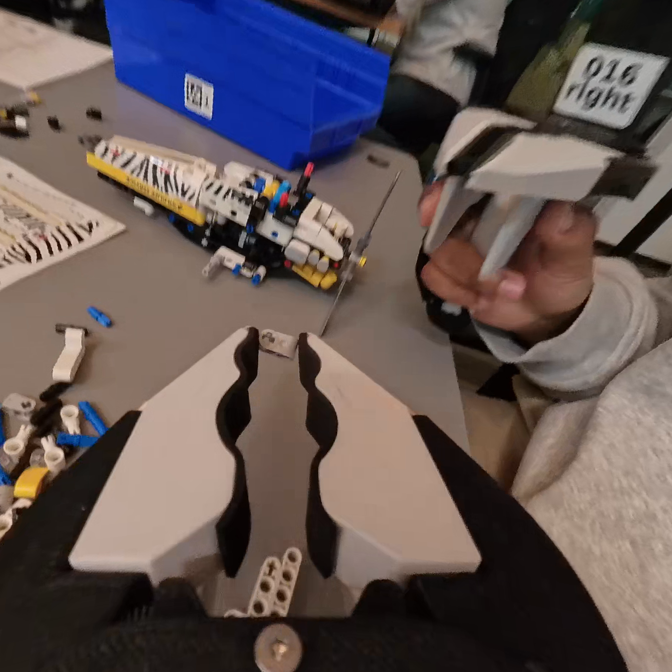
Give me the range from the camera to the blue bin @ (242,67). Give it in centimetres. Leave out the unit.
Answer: 42.9
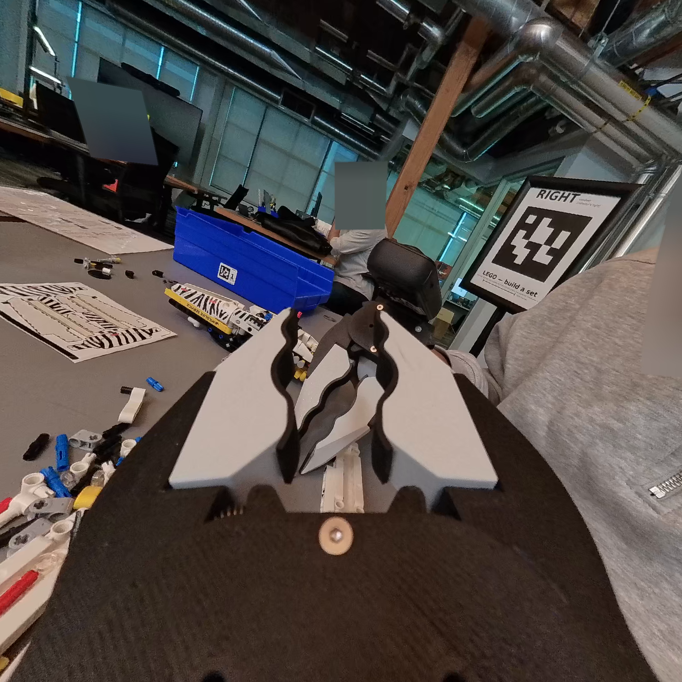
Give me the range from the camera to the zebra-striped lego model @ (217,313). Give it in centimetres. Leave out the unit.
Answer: 33.3
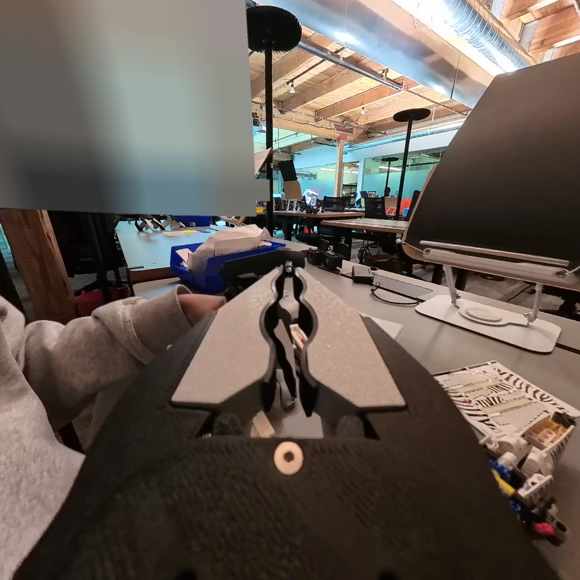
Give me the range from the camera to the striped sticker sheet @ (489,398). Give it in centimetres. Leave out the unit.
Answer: 31.1
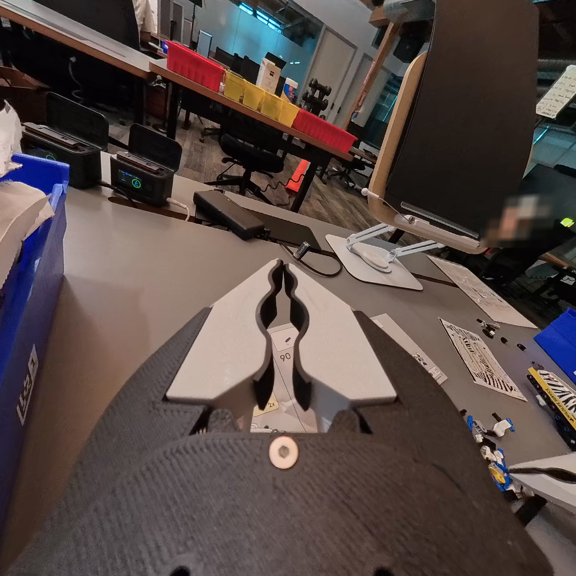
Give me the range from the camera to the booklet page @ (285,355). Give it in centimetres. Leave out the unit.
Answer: 25.5
